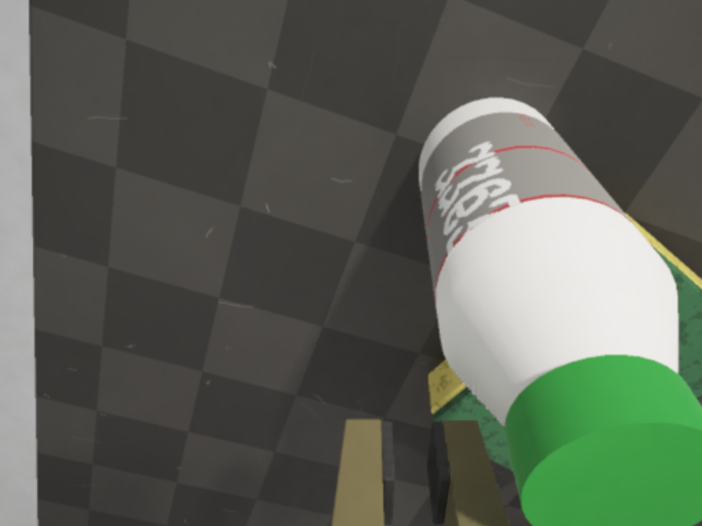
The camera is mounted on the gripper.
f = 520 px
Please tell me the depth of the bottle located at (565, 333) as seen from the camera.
about 0.082 meters
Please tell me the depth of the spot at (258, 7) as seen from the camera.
about 0.154 meters
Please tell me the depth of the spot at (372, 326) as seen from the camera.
about 0.216 meters
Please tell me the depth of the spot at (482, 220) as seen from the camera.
about 0.106 meters
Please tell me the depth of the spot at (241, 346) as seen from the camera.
about 0.226 meters
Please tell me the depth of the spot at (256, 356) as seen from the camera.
about 0.228 meters
